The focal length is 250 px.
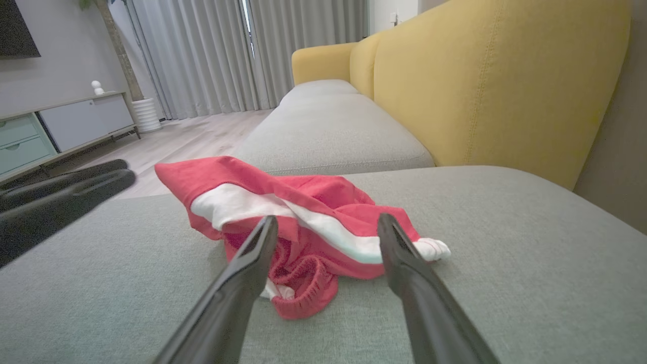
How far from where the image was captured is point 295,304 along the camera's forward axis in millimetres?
183

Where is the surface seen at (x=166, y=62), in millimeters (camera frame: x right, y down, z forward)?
(-2094, -1858, 3233)

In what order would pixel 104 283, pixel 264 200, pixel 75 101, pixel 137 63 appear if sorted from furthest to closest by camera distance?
pixel 137 63 → pixel 75 101 → pixel 104 283 → pixel 264 200

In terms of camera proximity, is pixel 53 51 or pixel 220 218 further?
pixel 53 51

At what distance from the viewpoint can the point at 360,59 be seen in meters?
1.817

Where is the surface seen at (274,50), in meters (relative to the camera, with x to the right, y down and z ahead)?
(-0.636, -1.966, 3.191)

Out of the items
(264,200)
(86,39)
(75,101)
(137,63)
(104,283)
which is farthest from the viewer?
(137,63)

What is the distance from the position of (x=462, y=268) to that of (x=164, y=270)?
28.9cm

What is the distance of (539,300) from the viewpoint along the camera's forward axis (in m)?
0.191

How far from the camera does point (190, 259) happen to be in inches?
10.33

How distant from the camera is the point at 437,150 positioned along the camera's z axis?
0.633 metres

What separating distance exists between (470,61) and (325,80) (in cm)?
217.6

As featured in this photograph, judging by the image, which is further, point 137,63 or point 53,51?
point 137,63

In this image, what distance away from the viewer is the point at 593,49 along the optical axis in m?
0.419

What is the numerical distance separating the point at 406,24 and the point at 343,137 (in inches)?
25.26

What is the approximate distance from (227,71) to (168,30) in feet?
2.731

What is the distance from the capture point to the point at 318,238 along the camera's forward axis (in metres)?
0.203

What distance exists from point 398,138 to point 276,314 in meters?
0.586

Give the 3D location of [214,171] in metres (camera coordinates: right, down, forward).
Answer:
(-0.088, -0.025, 0.199)

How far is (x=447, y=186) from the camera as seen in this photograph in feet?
1.215

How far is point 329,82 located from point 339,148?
1836mm

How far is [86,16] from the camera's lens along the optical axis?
2398mm

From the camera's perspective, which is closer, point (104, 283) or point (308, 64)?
point (104, 283)
